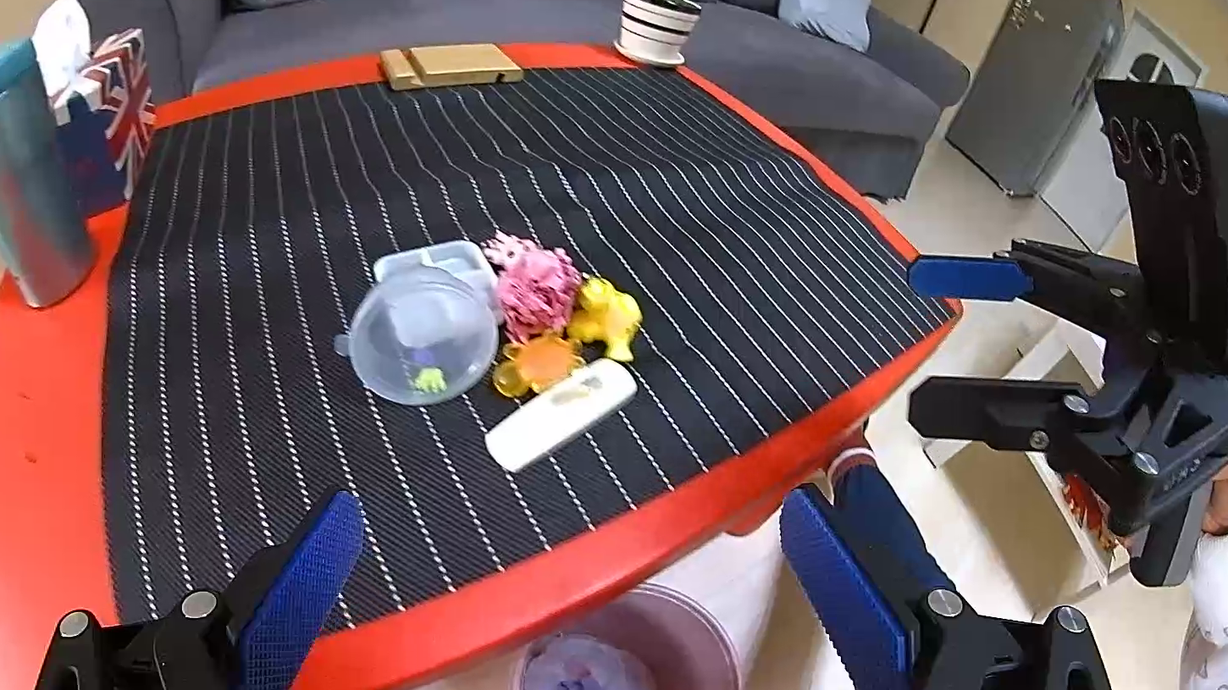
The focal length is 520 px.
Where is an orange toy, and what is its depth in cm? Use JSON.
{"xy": [534, 363], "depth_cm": 23.4}
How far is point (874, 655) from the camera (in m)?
0.064
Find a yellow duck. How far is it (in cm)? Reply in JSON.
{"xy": [605, 314], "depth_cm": 24.7}
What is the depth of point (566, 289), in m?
0.239
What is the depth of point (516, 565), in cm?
18.4
